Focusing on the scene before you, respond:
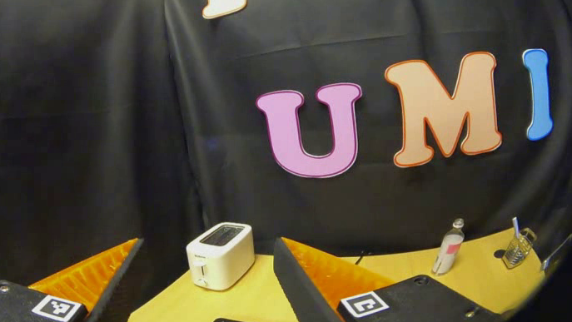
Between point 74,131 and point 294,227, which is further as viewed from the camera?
point 294,227

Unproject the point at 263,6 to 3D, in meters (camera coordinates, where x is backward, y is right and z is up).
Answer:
(-0.693, -0.039, 0.534)

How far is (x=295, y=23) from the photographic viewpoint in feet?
2.249

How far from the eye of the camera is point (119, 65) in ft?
1.892

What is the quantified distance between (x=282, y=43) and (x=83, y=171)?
668 millimetres

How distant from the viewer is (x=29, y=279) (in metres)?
0.307

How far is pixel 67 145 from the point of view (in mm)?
437

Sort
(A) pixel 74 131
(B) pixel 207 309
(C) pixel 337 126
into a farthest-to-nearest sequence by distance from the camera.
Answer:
(C) pixel 337 126 > (B) pixel 207 309 > (A) pixel 74 131

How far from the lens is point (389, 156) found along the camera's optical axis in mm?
701

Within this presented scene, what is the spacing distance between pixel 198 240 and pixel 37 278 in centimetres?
42.6

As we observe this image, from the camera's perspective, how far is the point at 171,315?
50.1 centimetres

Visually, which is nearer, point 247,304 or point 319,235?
point 247,304

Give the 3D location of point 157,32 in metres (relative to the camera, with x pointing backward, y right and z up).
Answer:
(-0.733, -0.419, 0.500)

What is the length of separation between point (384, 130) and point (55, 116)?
809 millimetres

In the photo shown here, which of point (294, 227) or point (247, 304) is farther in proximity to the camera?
point (294, 227)

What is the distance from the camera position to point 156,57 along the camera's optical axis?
730 millimetres

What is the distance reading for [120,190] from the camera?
583 millimetres

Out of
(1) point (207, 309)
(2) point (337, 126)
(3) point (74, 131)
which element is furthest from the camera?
(2) point (337, 126)

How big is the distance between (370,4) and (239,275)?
0.934 meters

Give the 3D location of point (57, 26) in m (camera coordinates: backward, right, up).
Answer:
(-0.364, -0.508, 0.348)

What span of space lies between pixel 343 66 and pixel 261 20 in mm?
301

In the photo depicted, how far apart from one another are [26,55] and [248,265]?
33.07 inches

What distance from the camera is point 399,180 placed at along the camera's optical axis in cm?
70.4
